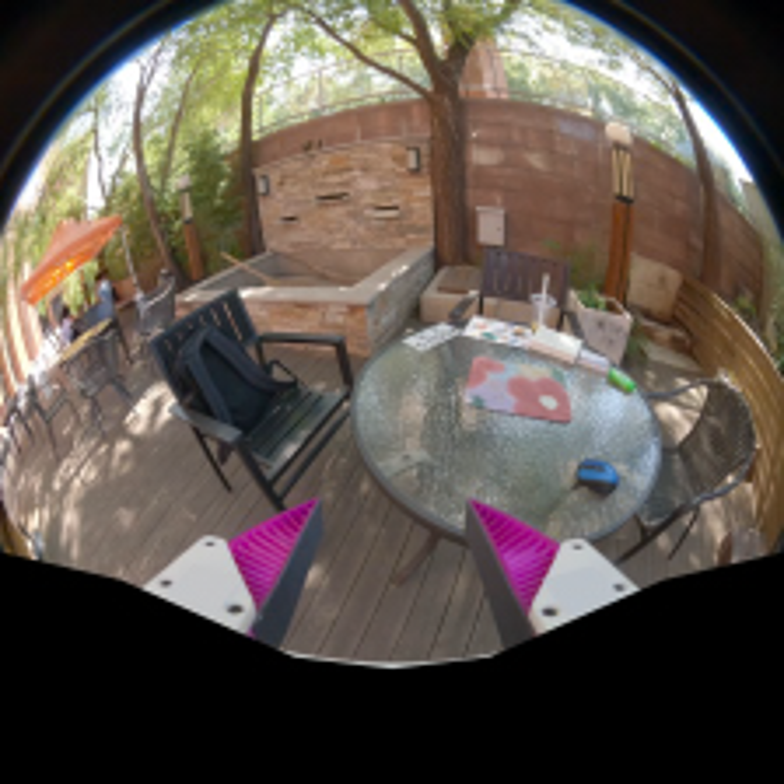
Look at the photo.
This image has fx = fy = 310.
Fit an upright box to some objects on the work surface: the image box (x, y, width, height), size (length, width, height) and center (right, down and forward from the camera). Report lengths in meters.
- blue computer mouse: [574, 458, 46, 36]; [0.096, 0.050, 0.025]; [0.381, 0.157, 0.461] m

